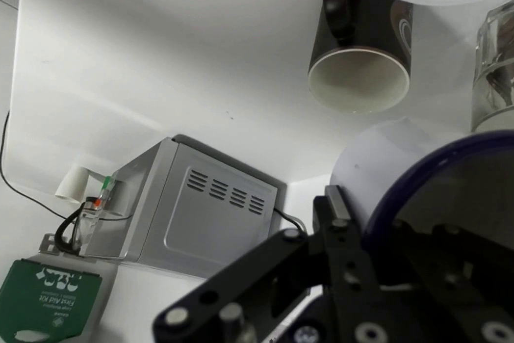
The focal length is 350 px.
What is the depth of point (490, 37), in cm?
31.1
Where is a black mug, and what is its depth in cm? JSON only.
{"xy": [359, 70], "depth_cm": 30.0}
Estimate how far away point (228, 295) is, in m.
0.09
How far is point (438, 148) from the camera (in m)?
0.12
